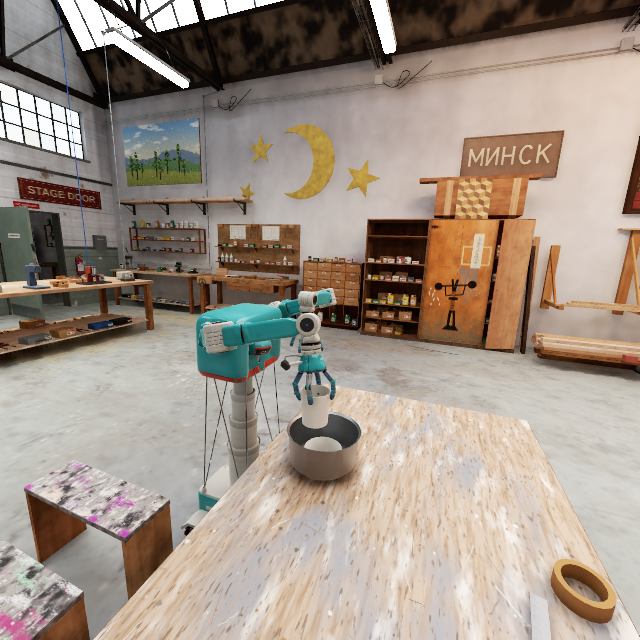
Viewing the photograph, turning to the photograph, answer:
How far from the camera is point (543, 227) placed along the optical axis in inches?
207.07

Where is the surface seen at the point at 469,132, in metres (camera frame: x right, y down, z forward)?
(2.517, -3.156, 5.369)

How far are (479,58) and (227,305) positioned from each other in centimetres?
653.7

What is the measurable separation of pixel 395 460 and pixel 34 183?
910.3 centimetres

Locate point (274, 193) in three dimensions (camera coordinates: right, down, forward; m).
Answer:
(-0.968, -2.690, 6.782)

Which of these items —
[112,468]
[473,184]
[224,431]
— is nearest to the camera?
[112,468]

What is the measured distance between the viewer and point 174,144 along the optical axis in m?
7.38

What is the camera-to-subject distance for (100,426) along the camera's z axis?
2.72 metres

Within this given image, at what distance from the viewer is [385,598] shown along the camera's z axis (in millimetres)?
636

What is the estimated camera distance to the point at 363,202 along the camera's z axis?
6.18 meters

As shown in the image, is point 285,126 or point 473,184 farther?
point 285,126

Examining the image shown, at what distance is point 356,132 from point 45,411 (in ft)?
20.40

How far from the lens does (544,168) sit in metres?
5.08

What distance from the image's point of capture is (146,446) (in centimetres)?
247.4

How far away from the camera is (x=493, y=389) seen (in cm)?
377.1

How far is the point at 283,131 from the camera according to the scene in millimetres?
6465

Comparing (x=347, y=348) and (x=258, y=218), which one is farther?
(x=258, y=218)

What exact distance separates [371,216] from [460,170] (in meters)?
1.68

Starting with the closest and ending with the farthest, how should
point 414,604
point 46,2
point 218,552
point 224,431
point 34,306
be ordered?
1. point 414,604
2. point 218,552
3. point 224,431
4. point 34,306
5. point 46,2

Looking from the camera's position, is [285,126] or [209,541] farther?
[285,126]

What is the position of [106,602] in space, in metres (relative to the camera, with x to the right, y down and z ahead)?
(-0.932, 1.233, 1.392)

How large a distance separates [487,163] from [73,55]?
9.19 m

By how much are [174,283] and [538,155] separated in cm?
803.0
